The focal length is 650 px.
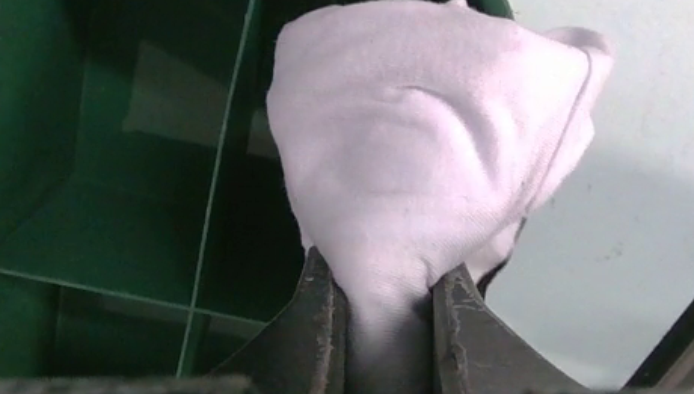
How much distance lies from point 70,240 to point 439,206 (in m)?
0.153

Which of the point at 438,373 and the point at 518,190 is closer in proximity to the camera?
the point at 438,373

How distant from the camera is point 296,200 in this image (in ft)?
0.420

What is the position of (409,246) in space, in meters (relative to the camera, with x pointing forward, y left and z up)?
(0.113, -0.011, -0.009)

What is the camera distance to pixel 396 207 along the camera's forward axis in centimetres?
11.5

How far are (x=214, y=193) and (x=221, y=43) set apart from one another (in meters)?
0.061

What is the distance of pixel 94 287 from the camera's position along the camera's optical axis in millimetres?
207

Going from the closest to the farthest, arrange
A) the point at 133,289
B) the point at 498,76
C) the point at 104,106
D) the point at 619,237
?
the point at 498,76 < the point at 133,289 < the point at 104,106 < the point at 619,237

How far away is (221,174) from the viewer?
20.6 cm

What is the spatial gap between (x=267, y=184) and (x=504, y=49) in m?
0.144

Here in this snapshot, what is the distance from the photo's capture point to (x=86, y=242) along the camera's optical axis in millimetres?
224

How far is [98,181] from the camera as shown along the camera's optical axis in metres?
0.251

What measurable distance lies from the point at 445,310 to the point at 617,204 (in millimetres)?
181

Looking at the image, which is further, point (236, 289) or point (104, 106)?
point (104, 106)

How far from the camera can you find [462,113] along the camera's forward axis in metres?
0.117

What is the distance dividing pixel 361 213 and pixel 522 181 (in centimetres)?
3.1

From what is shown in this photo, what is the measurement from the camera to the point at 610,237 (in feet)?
0.857

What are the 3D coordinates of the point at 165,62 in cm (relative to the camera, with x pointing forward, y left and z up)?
(23.3, 6.3, 4.7)

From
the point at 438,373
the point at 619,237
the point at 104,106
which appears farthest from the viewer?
the point at 619,237

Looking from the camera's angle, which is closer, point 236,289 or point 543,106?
point 543,106

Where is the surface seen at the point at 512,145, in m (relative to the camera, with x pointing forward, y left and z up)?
(0.117, -0.031, 0.009)

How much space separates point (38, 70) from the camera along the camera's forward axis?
0.660ft

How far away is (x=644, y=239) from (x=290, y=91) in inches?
7.54
